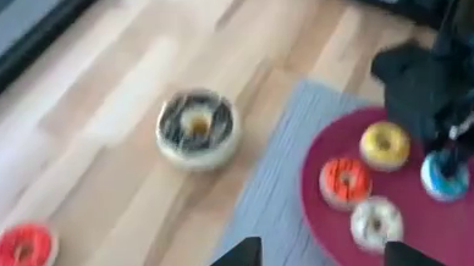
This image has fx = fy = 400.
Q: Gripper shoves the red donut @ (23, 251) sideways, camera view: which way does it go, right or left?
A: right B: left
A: B
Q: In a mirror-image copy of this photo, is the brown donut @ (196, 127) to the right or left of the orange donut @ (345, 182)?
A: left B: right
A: B
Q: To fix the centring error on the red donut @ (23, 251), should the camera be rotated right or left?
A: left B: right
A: A
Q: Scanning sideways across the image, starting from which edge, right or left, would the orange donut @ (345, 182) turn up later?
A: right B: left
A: B
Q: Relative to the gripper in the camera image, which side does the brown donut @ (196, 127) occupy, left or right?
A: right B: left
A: B
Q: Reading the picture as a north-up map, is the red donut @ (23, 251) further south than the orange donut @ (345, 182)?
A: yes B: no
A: A
